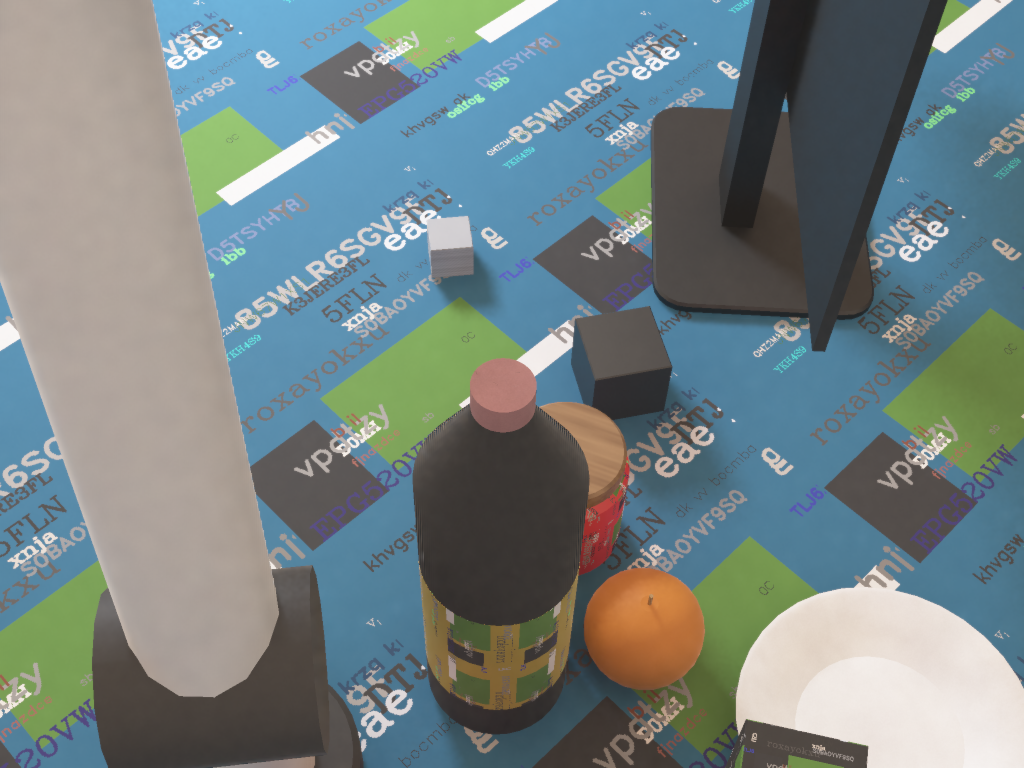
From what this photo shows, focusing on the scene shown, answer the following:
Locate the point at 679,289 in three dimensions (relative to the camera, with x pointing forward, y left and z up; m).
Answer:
(1.024, -0.128, 0.072)

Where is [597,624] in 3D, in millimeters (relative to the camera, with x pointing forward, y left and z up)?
(812, -52, -146)

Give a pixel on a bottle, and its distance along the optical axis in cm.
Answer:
[499, 552], 63.7 cm

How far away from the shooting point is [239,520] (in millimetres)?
570

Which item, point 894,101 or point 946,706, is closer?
point 894,101

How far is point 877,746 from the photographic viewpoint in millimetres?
823

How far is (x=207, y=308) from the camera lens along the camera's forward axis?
500 mm

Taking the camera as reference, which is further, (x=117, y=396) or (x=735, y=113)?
(x=735, y=113)

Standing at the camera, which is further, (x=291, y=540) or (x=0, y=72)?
(x=291, y=540)

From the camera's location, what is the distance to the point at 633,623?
79.9cm

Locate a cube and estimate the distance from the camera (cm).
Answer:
[450,246], 101.5 cm

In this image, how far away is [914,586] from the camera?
0.891 metres

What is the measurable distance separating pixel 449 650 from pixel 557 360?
0.306 m

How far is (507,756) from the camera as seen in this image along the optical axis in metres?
0.819

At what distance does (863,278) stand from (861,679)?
331mm

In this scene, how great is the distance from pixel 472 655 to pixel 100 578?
0.955 ft

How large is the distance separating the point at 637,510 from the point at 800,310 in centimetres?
21.6

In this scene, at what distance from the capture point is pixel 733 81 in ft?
3.858

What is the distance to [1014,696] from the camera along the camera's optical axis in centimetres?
82.5
